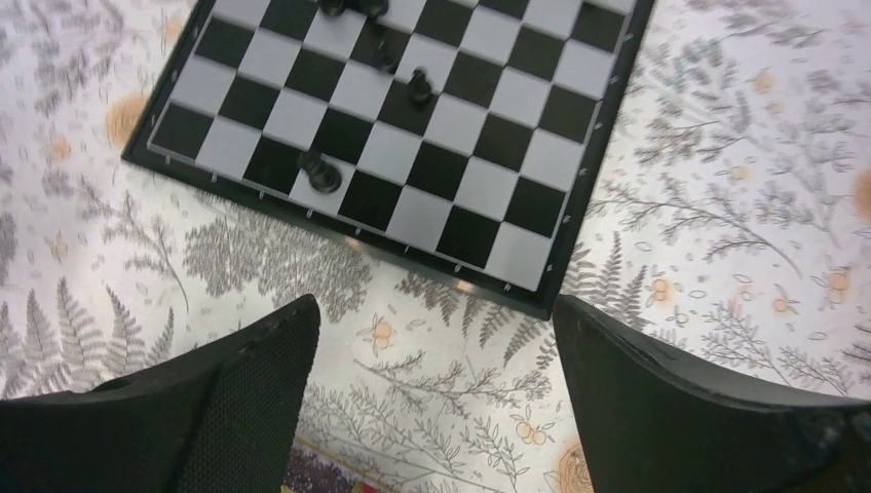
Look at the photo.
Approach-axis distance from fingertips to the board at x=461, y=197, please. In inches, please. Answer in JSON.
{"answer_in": 4.6}

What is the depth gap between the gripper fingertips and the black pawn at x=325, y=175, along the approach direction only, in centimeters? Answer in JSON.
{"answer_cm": 12.5}

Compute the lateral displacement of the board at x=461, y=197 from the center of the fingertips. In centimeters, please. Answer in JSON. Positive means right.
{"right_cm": 1.4}

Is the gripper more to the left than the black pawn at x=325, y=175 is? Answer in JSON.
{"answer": false}

